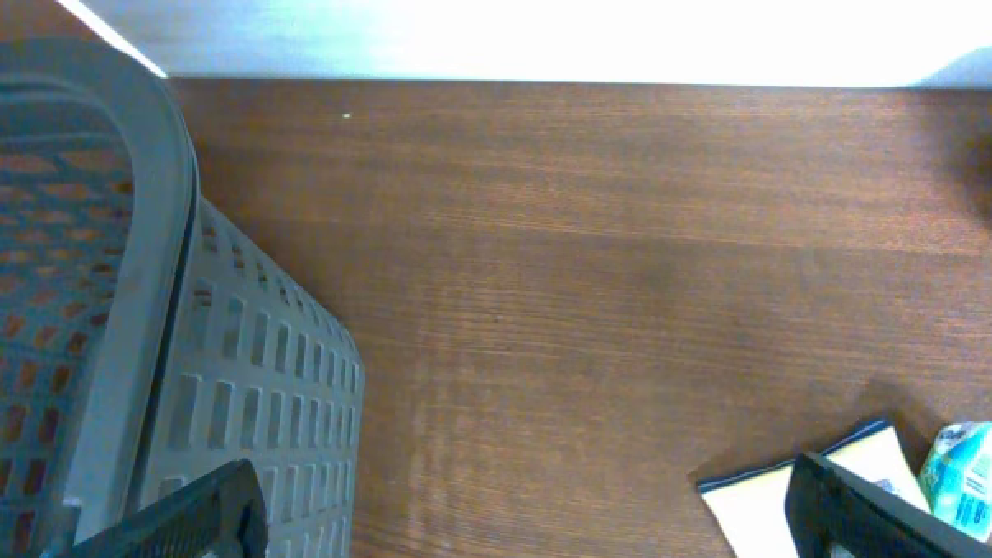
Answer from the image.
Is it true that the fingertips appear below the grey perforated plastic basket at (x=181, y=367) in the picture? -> Yes.
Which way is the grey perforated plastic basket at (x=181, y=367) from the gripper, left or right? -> Left for the grey perforated plastic basket at (x=181, y=367).
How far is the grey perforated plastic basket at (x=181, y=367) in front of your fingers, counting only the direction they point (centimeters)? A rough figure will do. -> Around 9 cm forward.
